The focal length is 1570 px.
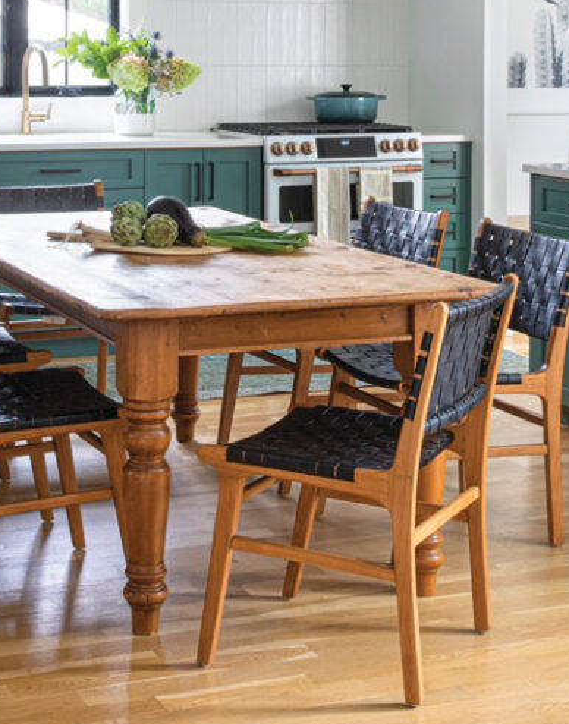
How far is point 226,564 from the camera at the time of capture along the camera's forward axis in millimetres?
3406

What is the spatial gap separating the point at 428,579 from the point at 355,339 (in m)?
0.66

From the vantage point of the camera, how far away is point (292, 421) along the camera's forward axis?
11.8 feet

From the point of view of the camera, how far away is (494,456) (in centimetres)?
402

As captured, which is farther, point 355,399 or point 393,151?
point 393,151

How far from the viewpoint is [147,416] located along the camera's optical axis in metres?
3.47

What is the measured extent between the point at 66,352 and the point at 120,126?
1043 millimetres

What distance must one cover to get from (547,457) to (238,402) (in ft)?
5.98

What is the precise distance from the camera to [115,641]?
3591 millimetres

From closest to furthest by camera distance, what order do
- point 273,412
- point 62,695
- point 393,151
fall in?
point 62,695, point 273,412, point 393,151

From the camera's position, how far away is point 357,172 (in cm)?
683

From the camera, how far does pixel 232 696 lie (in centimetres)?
330

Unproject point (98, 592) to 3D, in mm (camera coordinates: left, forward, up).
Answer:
(456, 3905, -565)

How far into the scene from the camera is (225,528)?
3373mm

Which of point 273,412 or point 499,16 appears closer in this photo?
point 273,412

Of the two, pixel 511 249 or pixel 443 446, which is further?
pixel 511 249

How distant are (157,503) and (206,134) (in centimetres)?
386

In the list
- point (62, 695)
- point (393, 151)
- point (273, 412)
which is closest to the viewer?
point (62, 695)

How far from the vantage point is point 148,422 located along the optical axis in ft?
11.4

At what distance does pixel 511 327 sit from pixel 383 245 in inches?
28.6

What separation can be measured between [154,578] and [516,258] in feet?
4.90

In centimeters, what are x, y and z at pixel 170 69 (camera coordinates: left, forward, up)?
(49, 672, 127)

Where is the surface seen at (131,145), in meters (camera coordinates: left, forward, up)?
(0.64, 6.55, 0.91)
